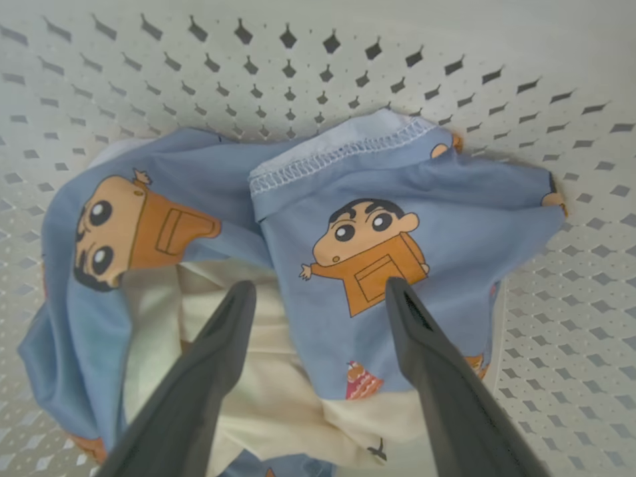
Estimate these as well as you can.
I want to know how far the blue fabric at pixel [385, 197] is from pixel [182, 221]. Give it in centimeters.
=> 7.4 centimeters
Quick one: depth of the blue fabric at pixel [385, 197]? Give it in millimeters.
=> 127 millimeters
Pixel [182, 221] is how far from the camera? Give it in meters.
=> 0.110 meters
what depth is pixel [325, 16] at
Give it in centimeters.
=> 7.6 centimeters
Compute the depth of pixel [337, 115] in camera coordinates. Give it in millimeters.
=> 118 millimeters
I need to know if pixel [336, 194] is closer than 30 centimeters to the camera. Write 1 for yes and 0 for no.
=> 1
